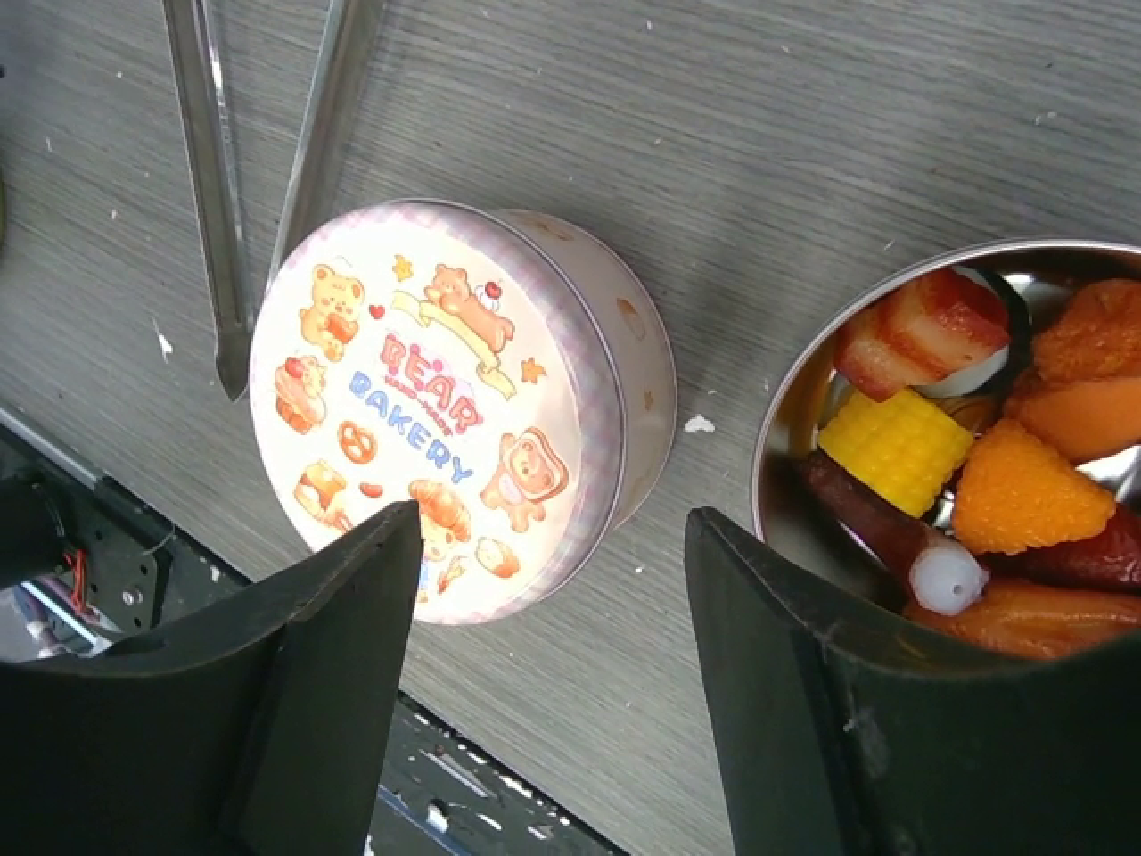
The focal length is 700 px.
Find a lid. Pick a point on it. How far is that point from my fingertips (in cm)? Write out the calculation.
Where the fingertips would meet: pixel (550, 520), depth ≈ 14.9 cm
Lid: pixel (434, 370), depth ≈ 20.6 cm
Forward = object depth - fingertip depth = 20.6 - 14.9 = 5.7 cm
Right of the fingertips ≈ -3.5 cm
Down from the fingertips ≈ -3.7 cm
Total distance = sqrt(forward^2 + right^2 + down^2) = sqrt(5.7^2 + (-3.5)^2 + (-3.7)^2) = 7.6 cm
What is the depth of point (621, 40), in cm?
22.7
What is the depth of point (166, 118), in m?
0.32
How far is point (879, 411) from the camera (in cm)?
18.7
